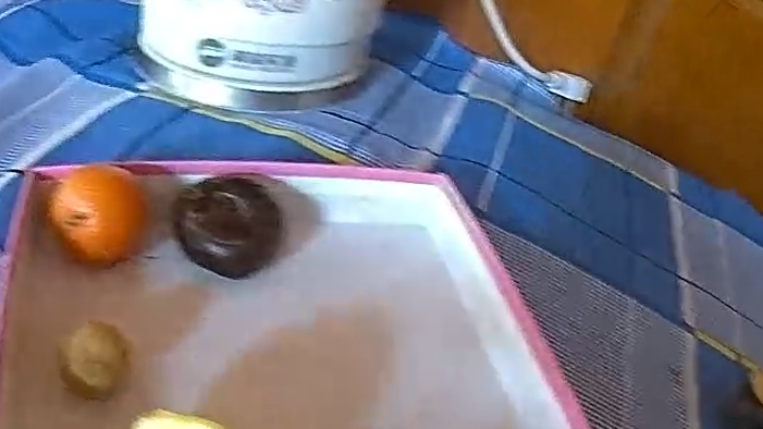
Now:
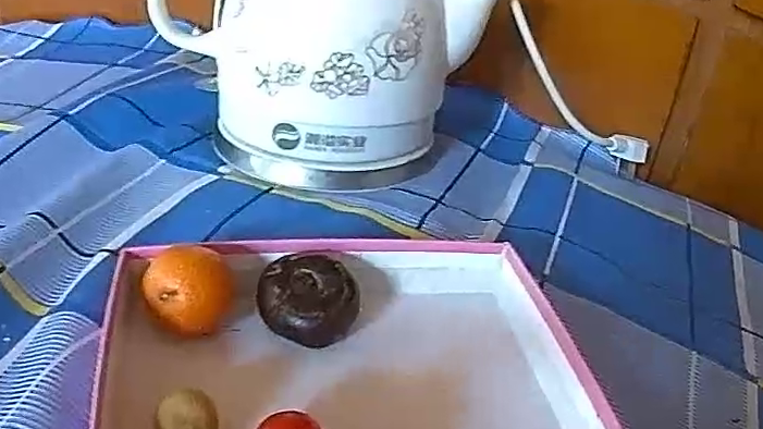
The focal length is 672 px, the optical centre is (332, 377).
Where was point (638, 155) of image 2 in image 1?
[578, 93]
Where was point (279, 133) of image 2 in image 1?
[204, 49]
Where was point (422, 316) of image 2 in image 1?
[350, 247]
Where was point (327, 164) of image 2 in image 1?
[253, 84]
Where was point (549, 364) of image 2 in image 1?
[485, 304]
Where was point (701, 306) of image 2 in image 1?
[639, 252]
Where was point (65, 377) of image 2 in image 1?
out of view
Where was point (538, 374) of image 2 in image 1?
[473, 314]
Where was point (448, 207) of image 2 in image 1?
[379, 134]
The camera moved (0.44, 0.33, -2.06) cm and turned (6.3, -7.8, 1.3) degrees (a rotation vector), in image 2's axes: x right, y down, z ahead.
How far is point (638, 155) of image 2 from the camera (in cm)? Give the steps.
Same point in image 1: (578, 93)
Lens distortion: too large to triangulate
Depth ≈ 47.7 cm
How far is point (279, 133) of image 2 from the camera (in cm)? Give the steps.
Same point in image 1: (204, 49)
Lens distortion: too large to triangulate
Depth ≈ 38.7 cm
